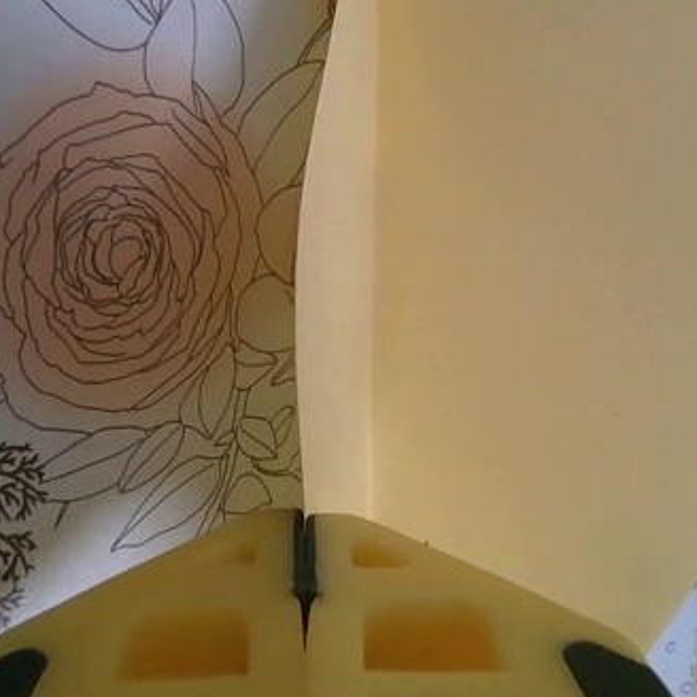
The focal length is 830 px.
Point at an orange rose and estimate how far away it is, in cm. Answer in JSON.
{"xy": [113, 224], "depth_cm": 9.7}
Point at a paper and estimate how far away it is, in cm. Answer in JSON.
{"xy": [627, 256], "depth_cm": 10.9}
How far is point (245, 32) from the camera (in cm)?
10.7
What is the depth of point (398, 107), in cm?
11.3
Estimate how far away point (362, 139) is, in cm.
11.2
